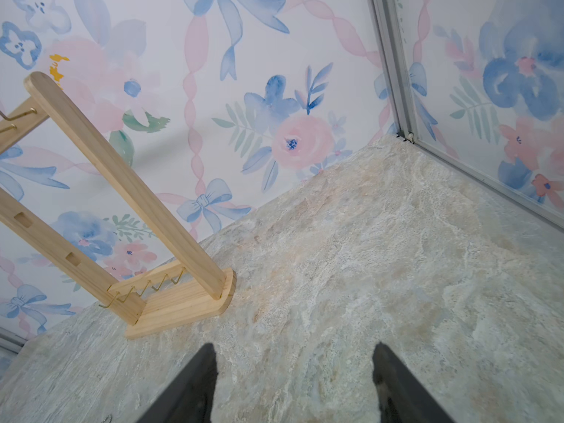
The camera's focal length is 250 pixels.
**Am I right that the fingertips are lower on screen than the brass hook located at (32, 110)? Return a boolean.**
True.

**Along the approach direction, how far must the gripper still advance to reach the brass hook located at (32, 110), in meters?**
0.227 meters ahead.

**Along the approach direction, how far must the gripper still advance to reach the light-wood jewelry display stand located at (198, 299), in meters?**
0.284 meters ahead.

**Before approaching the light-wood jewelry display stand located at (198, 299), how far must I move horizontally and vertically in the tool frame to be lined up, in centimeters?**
Shift 18.7 centimeters left and 25.2 centimeters down.

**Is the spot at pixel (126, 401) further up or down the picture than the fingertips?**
In the picture, the spot at pixel (126, 401) appears further down.

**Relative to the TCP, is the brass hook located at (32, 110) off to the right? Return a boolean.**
False

